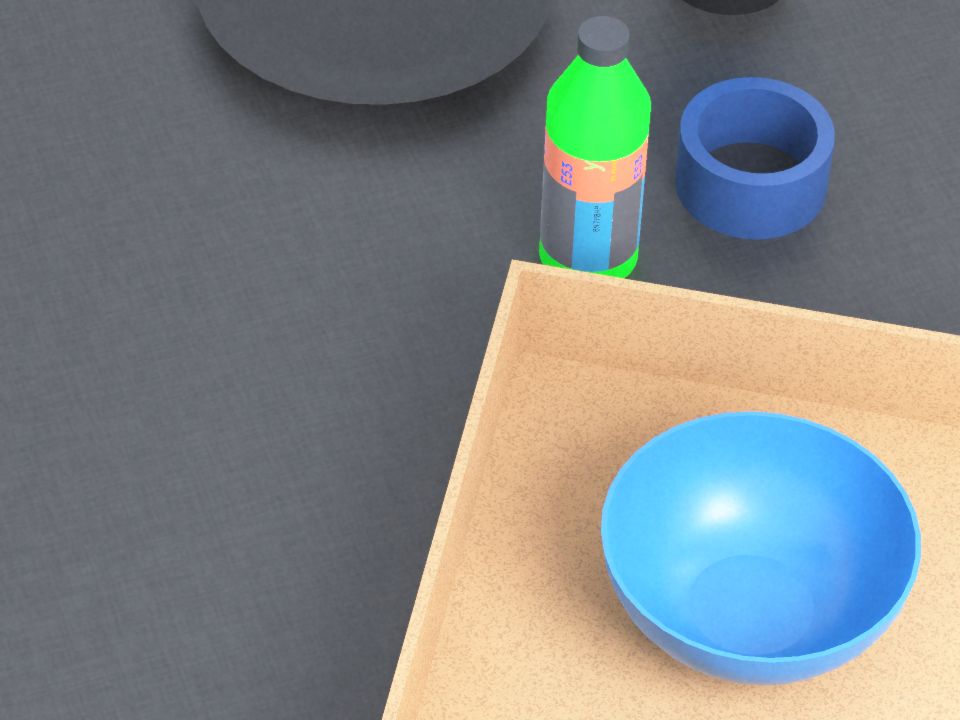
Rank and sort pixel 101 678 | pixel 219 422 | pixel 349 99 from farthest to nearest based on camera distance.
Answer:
pixel 349 99, pixel 219 422, pixel 101 678

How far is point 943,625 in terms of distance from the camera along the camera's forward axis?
188.9 cm

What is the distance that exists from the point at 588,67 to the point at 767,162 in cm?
22.9

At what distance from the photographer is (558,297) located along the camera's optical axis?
1978mm

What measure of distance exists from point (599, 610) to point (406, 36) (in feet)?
1.602

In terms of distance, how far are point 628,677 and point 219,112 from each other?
51.6 centimetres

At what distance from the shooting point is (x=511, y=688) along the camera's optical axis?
185.3cm

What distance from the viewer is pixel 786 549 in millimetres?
1916

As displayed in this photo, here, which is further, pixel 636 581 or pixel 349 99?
pixel 349 99

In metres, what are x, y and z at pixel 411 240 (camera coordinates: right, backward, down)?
(-0.043, -2.084, -0.075)

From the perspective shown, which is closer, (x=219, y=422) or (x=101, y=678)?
(x=101, y=678)

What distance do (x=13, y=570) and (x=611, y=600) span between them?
1.125 ft

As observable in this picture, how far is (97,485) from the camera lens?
1947 millimetres

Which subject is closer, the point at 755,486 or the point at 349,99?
the point at 755,486

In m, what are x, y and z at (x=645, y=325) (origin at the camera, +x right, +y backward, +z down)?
(0.099, -1.980, -0.021)

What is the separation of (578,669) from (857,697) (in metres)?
0.156

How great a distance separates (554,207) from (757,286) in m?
0.142

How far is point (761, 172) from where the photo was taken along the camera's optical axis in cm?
213.2

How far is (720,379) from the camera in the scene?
2.001m

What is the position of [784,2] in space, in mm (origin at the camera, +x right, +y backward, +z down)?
(205, -2240, -241)

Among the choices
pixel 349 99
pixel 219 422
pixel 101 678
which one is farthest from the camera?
pixel 349 99

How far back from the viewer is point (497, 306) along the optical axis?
2.049 metres

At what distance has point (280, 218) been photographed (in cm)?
209.4
